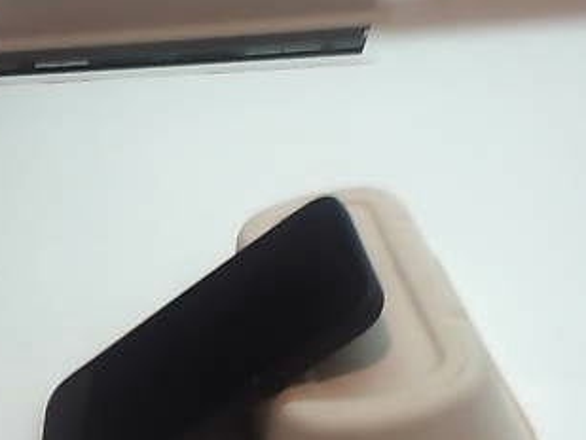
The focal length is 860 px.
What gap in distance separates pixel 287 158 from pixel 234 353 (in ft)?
0.81

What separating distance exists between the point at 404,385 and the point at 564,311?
0.423 ft

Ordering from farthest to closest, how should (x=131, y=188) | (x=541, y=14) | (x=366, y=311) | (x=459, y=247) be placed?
1. (x=541, y=14)
2. (x=131, y=188)
3. (x=459, y=247)
4. (x=366, y=311)

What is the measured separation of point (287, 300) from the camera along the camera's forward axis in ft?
1.10

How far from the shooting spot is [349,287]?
1.047ft

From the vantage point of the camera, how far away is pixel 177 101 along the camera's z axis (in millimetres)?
660

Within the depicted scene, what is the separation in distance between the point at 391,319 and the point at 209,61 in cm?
42.6

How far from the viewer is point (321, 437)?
301mm

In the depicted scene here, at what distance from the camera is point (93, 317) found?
1.488ft

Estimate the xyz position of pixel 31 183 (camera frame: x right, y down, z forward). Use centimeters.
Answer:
(-17.8, -2.5, 58.6)

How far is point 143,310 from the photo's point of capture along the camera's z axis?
45.2cm

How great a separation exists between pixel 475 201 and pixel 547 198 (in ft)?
0.13

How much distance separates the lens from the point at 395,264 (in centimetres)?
37.0

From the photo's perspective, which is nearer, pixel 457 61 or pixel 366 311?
pixel 366 311

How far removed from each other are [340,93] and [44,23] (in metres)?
0.34

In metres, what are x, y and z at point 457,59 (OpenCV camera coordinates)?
(0.124, -0.120, 0.647)

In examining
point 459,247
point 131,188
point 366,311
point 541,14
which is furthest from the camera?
point 541,14

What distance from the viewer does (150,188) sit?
55.5cm

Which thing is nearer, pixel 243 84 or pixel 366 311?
pixel 366 311

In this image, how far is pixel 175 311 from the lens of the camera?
37.5 centimetres

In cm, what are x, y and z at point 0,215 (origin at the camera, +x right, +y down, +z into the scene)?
(-18.8, -0.3, 55.5)

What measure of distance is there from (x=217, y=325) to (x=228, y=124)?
288 millimetres
